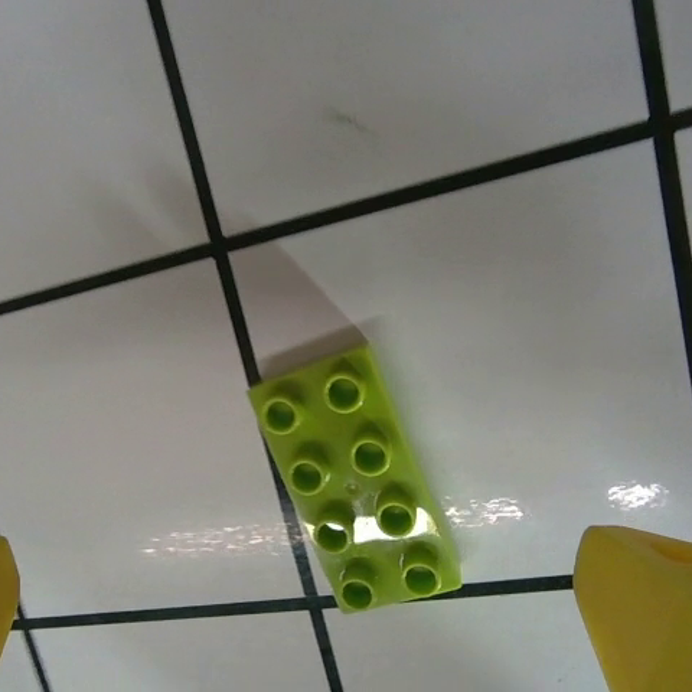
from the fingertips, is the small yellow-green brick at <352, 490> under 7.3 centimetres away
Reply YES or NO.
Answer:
YES
